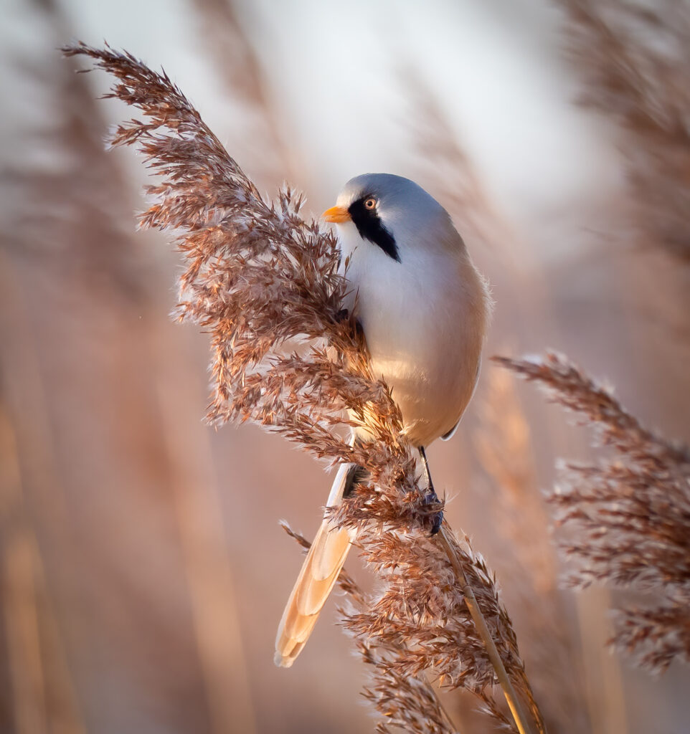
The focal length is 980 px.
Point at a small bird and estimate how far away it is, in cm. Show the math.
Pixel: (403, 345)
Edge pixels: (290, 665), (429, 195)
Size in pixels = √((429 - 290)² + (665 - 195)²) = 490 px
True size ≈ 14.2 cm
Distance = focal length · true size / size in pixels = 980 · 14.2 / 490 = 28.4 cm
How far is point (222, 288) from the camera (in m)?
0.250
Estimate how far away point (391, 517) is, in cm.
24.9
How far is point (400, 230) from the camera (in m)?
0.285
